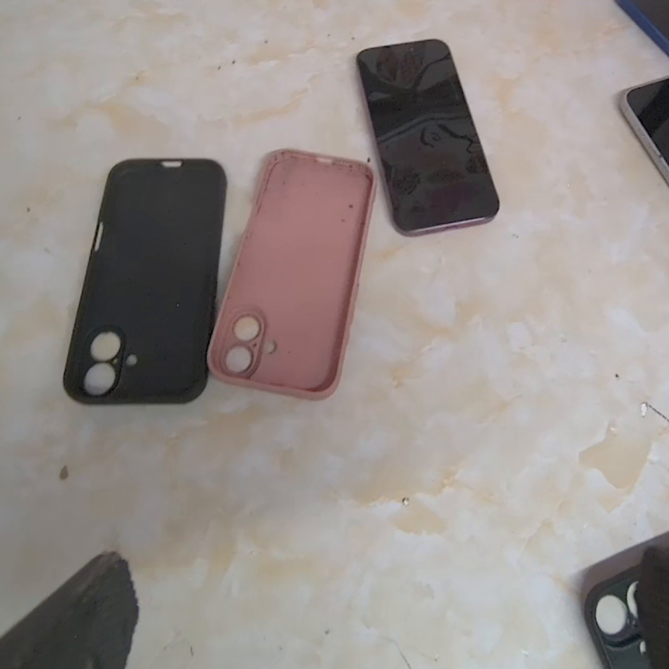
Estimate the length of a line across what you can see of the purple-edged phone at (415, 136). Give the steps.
Real size ≈ 6.9 cm
Opposite edges: (375, 146), (473, 124)
Apparent size = √((473 - 375)² + (146 - 124)²) = 100 px
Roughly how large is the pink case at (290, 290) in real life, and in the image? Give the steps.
Real size ≈ 15.2 cm
Opposite edges: (268, 391), (320, 154)
Apparent size = √((320 - 268)² + (391 - 154)²) = 243 px
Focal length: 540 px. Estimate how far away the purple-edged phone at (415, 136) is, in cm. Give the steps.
Depth = focal length × real size / apparent size = 540 × 6.9 / 100 = 37.3 cm
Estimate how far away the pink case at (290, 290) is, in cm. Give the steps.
Depth = focal length × real size / apparent size = 540 × 15.2 / 243 = 33.8 cm
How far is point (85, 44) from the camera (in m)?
0.399
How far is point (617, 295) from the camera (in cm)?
33.1
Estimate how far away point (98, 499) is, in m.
0.272
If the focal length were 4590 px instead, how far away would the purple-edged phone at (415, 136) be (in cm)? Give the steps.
Depth = focal length × real size / apparent size = 4590 × 6.9 / 100 = 316.7 cm
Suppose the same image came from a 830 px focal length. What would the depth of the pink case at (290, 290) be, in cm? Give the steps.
Depth = focal length × real size / apparent size = 830 × 15.2 / 243 = 51.9 cm
